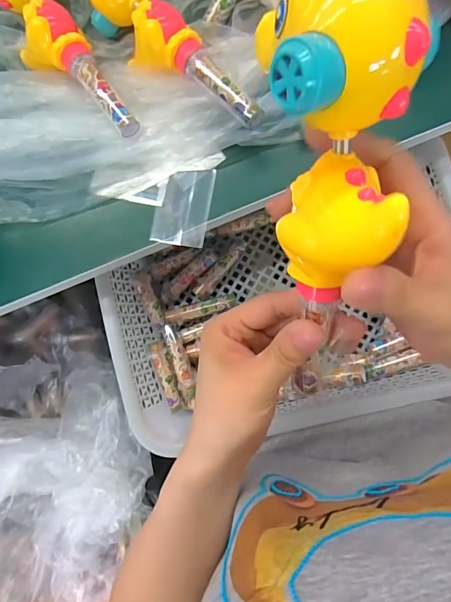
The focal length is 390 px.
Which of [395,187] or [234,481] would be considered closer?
[395,187]

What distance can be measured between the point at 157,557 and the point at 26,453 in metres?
0.361

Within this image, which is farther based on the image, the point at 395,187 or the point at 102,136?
the point at 102,136

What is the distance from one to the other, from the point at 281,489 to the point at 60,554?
1.517 ft

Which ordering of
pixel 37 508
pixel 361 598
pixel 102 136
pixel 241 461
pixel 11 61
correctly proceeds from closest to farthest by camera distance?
pixel 361 598
pixel 241 461
pixel 102 136
pixel 11 61
pixel 37 508

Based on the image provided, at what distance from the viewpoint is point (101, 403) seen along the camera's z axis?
0.534 m

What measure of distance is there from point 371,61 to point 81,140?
262 millimetres

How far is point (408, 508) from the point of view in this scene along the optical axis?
8.61 inches

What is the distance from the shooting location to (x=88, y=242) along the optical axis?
1.169 ft

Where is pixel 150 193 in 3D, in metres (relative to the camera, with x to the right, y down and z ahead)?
(-0.067, -0.095, 0.349)

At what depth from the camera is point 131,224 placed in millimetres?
351

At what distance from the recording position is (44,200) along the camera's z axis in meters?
0.356

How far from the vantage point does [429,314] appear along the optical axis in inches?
6.90

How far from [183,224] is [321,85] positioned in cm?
22.2

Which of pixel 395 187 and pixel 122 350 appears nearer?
pixel 395 187

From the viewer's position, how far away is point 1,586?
0.623 metres

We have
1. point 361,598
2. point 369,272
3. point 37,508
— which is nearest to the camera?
point 369,272

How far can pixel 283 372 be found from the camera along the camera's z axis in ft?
0.692

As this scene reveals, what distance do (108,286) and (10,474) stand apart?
347mm

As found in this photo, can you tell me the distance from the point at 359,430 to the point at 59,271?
0.310 meters

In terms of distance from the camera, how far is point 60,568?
57.2 centimetres

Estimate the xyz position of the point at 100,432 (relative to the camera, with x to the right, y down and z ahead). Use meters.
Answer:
(-0.166, 0.175, 0.524)

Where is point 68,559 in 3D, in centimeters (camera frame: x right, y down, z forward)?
(-22.2, 36.6, 55.8)
